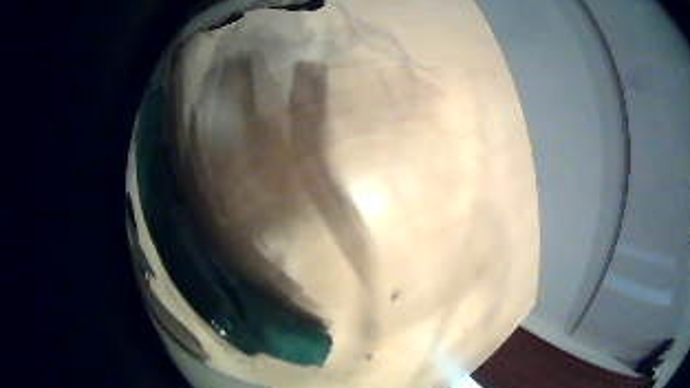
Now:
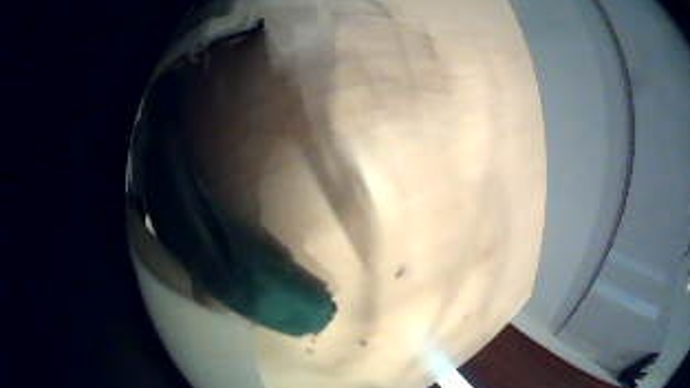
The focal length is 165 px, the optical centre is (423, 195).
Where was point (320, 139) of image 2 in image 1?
[318, 176]
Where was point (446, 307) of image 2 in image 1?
[445, 323]
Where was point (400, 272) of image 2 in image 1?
[395, 295]
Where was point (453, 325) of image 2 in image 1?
[453, 339]
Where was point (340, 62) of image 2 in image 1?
[332, 100]
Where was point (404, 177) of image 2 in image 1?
[397, 206]
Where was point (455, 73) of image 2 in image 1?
[443, 101]
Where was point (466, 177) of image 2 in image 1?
[457, 200]
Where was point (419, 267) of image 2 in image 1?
[414, 289]
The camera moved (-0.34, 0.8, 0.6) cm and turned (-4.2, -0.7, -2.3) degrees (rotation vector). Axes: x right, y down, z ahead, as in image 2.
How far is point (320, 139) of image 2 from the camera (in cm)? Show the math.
Same point in image 1: (318, 176)
Lens distortion: too large to triangulate
Estimated depth ≈ 6.1 cm
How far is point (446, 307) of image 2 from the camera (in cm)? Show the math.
Same point in image 1: (445, 323)
Lens distortion: too large to triangulate
Estimated depth ≈ 12.6 cm
